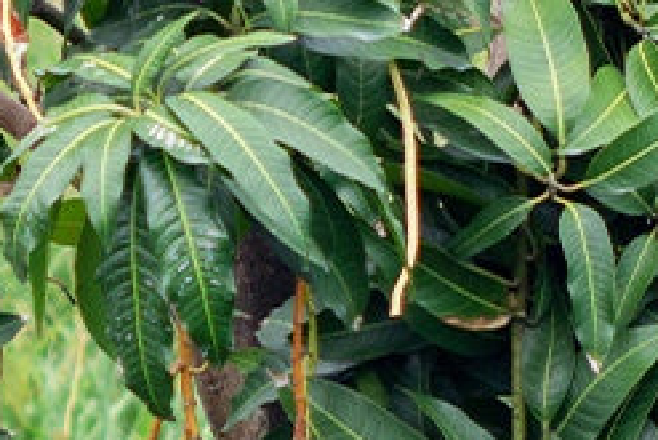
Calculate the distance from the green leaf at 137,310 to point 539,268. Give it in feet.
0.9

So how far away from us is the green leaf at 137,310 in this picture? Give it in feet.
5.9

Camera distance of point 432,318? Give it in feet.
6.4

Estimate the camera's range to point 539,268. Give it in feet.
6.4

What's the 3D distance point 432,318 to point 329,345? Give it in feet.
0.2

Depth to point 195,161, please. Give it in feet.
5.7

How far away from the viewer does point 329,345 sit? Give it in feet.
6.4

